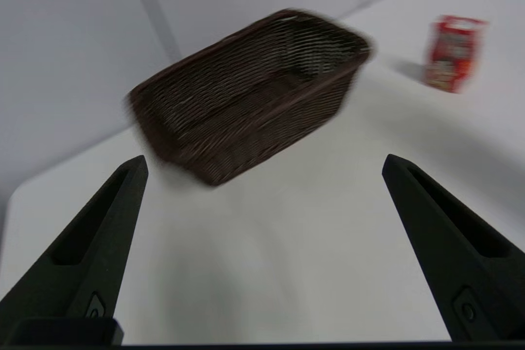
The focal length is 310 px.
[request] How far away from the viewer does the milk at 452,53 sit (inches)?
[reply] Depth: 15.5 inches.
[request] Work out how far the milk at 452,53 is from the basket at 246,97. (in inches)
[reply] Approximately 11.6 inches.
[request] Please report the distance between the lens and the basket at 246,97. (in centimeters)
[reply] I'd say 52.7 centimeters.
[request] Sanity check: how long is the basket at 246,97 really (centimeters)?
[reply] 28.8 centimeters end to end.
